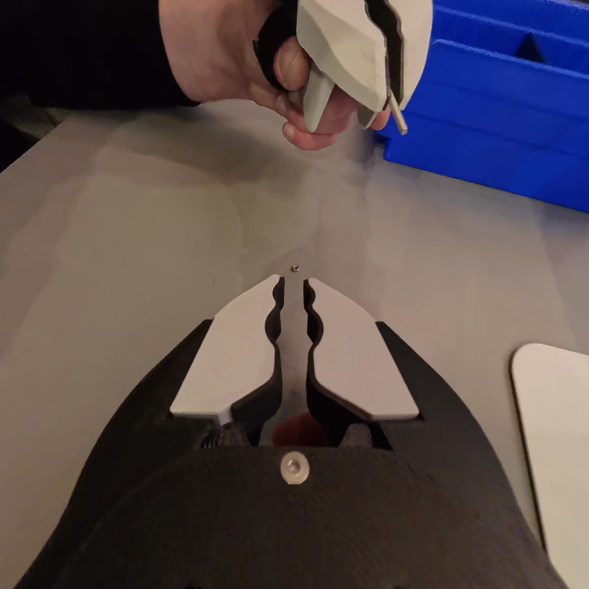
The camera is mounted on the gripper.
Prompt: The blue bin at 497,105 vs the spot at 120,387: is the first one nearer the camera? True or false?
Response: false

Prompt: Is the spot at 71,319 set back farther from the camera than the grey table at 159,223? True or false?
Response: false

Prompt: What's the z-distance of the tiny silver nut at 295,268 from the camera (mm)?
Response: The depth is 200mm.

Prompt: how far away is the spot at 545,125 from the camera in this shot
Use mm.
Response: It's roughly 209mm from the lens.

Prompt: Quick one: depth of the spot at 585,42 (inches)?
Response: 11.4in from the camera.

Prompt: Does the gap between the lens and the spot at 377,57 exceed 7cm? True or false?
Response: true

